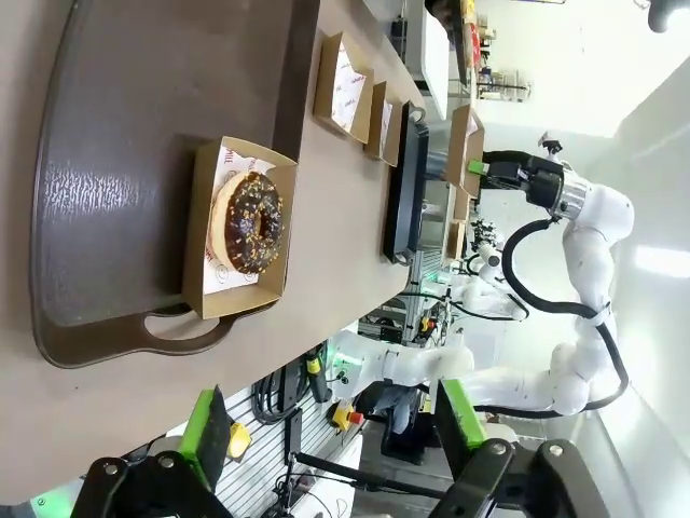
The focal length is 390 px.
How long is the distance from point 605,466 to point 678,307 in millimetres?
1913

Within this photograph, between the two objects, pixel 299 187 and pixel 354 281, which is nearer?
pixel 299 187

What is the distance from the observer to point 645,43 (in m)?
3.141

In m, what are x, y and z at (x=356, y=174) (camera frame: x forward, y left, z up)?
(0.658, -0.021, 0.153)

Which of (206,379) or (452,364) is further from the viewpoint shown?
(452,364)

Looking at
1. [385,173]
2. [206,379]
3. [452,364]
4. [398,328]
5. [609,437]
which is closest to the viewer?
[206,379]

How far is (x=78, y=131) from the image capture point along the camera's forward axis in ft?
0.634

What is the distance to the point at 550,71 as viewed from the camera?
4124 millimetres

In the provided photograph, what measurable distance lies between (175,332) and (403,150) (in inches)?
27.85

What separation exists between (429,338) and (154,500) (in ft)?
9.745

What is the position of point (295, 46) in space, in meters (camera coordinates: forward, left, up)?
(0.389, 0.054, 0.242)

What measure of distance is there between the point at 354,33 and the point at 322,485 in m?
1.172

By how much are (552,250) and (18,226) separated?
5129 mm

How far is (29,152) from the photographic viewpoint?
166 millimetres

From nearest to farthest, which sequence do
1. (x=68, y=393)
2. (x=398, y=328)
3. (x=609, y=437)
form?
(x=68, y=393) < (x=398, y=328) < (x=609, y=437)

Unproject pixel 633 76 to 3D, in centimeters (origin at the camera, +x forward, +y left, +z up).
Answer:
(344.0, -355.0, 230.4)

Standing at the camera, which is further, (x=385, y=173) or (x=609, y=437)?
(x=609, y=437)

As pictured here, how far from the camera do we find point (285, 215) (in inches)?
15.54

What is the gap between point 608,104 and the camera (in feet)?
12.548

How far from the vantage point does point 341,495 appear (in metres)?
1.199

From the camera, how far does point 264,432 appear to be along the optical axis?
2.570 feet

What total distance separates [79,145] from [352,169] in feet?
1.572

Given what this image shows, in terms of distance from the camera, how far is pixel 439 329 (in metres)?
3.094
